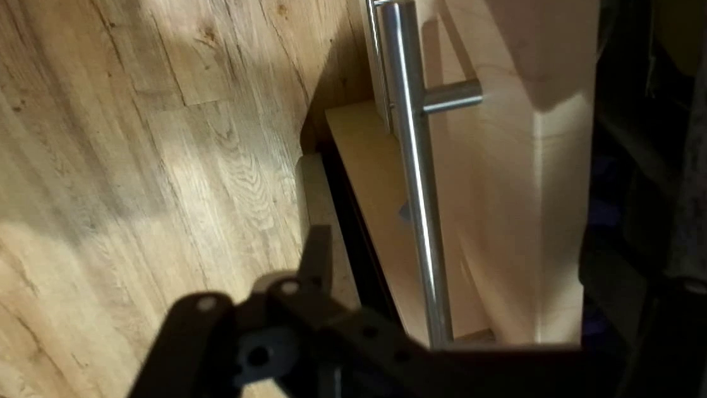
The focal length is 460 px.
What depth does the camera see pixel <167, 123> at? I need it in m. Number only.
0.907
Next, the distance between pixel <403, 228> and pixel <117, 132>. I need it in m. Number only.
0.676
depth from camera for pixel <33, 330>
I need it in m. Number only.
1.054
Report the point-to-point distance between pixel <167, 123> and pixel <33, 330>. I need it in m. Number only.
0.578
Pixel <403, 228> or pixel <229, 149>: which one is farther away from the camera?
pixel <229, 149>
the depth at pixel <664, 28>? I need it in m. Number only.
0.190
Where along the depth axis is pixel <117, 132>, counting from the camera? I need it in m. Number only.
0.901
